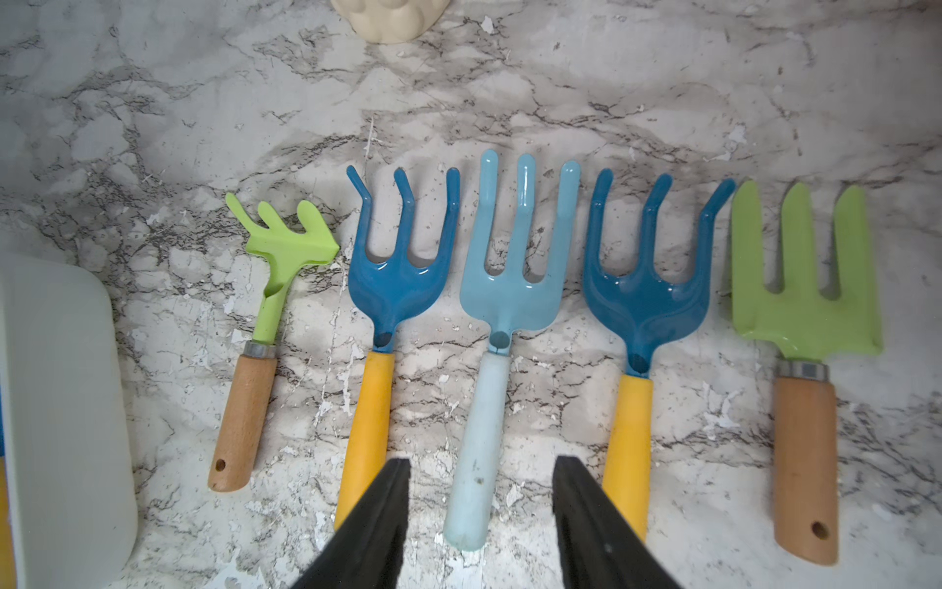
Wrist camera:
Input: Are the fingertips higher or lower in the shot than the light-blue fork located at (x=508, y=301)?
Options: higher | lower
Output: lower
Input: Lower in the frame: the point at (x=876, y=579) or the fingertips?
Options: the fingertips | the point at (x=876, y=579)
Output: the point at (x=876, y=579)
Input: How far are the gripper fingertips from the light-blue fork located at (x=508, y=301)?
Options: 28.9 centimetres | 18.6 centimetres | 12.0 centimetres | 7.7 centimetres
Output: 12.0 centimetres
